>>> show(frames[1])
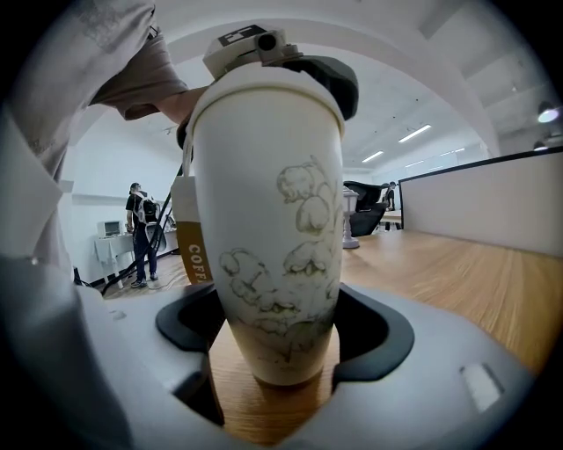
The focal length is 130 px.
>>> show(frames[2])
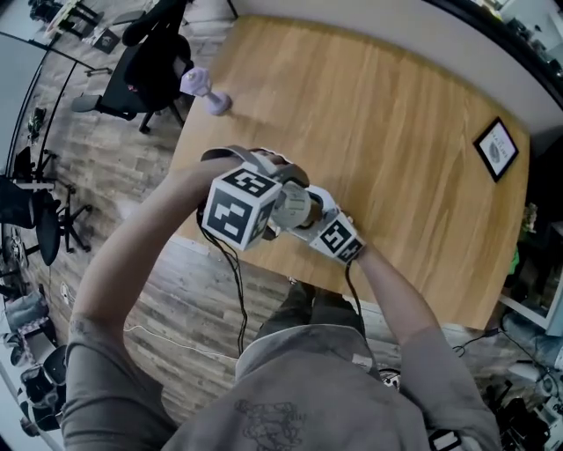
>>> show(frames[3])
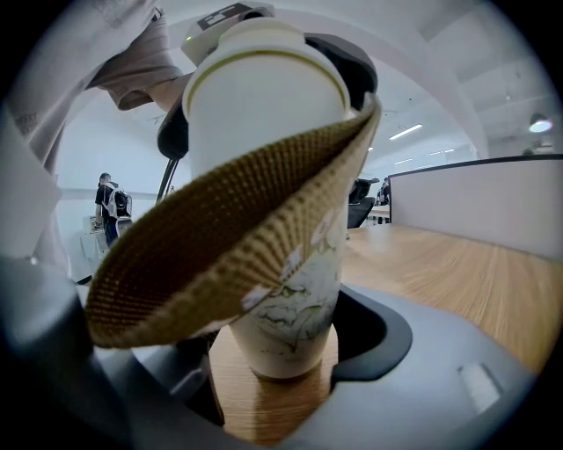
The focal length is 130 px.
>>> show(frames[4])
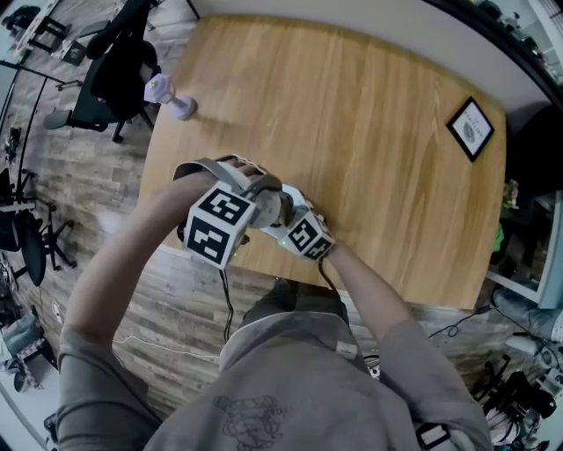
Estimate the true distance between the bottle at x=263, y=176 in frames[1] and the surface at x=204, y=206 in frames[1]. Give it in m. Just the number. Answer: 0.036
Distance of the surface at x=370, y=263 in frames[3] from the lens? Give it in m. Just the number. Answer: 0.225
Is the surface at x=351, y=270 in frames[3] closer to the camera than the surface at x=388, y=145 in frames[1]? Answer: Yes
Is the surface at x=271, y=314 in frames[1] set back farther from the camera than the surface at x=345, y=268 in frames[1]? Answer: No
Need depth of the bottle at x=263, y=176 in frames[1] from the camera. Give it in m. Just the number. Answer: 0.048
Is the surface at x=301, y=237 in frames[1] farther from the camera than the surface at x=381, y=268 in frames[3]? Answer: No
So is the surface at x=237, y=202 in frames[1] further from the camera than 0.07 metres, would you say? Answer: No
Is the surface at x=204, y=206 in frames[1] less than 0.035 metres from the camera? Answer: No
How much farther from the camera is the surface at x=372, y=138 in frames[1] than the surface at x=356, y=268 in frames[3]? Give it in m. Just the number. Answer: 3.927
